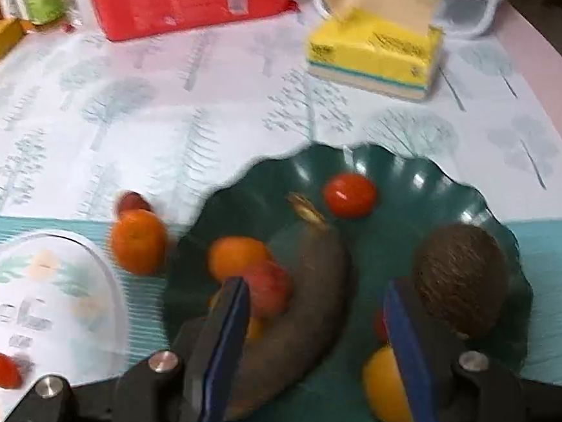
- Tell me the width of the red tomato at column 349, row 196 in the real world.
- around 1.5 inches
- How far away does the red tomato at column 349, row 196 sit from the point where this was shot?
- around 11.0 inches
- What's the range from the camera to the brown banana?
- around 8.3 inches
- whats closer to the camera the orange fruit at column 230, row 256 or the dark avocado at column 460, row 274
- the dark avocado
